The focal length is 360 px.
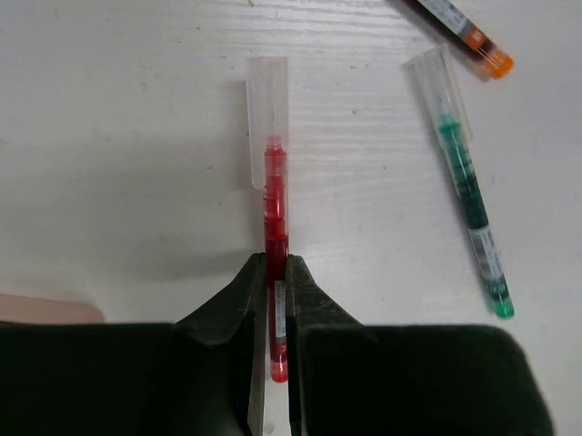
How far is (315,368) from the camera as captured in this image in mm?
33

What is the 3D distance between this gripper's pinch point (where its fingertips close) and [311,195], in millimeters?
32

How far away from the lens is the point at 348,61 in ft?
0.455

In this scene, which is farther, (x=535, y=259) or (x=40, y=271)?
(x=535, y=259)

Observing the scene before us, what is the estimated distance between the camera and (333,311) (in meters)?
0.086

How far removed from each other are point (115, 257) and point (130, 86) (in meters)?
0.070

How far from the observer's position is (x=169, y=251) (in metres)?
0.154

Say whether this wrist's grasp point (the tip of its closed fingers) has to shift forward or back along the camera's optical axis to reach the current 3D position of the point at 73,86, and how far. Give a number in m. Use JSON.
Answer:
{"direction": "back", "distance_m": 0.021}

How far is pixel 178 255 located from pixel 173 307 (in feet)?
0.087

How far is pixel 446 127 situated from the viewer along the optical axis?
15.0 cm

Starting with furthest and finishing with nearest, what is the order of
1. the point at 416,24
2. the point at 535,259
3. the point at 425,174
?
the point at 535,259 > the point at 425,174 > the point at 416,24

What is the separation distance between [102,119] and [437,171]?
0.140 m

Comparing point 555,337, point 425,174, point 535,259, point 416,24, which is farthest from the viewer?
point 555,337

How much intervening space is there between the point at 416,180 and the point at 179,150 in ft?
0.337

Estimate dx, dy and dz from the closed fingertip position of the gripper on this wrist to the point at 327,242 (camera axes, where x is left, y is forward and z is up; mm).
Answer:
(-22, 14, 8)

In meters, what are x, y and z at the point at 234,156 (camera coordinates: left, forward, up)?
(0.024, 0.145, 0.027)

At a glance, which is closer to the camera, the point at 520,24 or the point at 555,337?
the point at 520,24

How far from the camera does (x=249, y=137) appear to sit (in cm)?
14.2

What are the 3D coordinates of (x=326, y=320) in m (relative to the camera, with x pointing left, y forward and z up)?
(-0.007, 0.080, -0.022)

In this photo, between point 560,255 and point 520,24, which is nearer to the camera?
point 520,24

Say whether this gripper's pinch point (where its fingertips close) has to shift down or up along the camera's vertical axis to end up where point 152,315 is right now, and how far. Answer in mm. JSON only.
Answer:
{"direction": "down", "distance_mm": 26}

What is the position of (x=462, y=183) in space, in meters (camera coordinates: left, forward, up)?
(-0.075, 0.157, 0.017)

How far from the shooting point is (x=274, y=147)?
0.122 m

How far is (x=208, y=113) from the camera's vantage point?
138 millimetres

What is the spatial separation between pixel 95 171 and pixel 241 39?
2.99 inches

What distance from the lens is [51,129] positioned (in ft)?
0.432

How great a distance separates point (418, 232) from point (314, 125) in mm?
72
